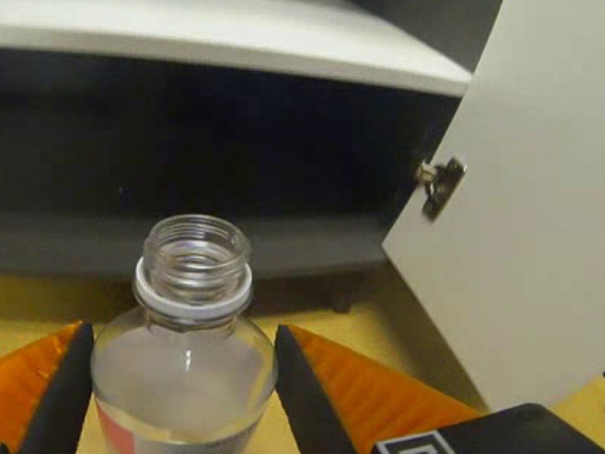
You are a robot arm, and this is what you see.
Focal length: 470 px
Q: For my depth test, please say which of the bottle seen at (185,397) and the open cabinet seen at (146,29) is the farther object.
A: the open cabinet
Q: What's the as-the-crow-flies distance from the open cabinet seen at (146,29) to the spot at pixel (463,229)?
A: 276 millimetres
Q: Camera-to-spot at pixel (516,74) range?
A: 291 millimetres
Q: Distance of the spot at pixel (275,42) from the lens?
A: 275 millimetres
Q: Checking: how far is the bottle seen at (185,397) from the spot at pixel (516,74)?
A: 305 millimetres
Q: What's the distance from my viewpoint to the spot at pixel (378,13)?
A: 466 millimetres
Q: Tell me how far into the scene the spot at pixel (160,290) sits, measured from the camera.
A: 111 millimetres
